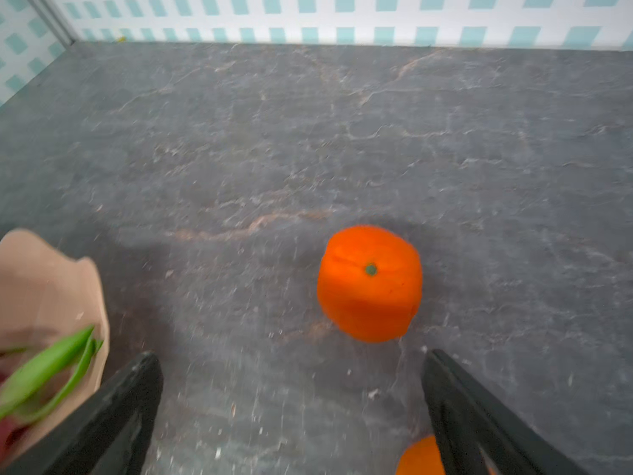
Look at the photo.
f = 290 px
In this image, the round plastic orange at <371, 274> sits on the gripper's right.
The scene depth at the round plastic orange at <371, 274> is 17.6 cm.
